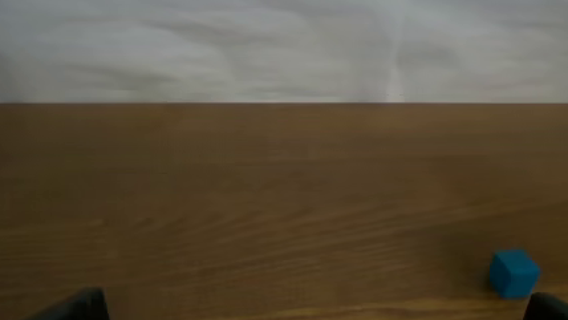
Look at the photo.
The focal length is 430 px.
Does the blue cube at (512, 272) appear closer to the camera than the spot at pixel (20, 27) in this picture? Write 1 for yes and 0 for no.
1
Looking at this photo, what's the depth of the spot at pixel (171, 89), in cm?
approx. 62.9 cm
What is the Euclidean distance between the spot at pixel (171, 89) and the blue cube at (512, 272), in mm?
approx. 494 mm
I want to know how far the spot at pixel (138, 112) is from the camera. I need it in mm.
approx. 601 mm
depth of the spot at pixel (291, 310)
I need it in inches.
approx. 12.6 in
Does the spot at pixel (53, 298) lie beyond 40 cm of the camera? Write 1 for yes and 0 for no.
0
